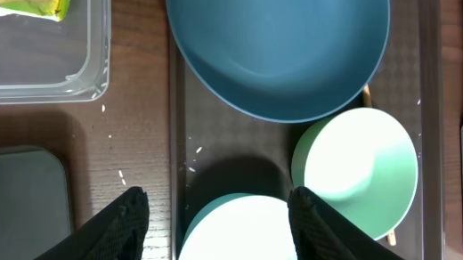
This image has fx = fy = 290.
Q: How far away from the viewer does the brown tray @ (x=247, y=144) sit?
A: 277 mm
Q: State whether the brown tray @ (x=247, y=144) appears left or right of the gripper.
A: Right
Q: How close are the fingertips to the bowl @ (x=353, y=160), distance-wise?
A: 255 mm
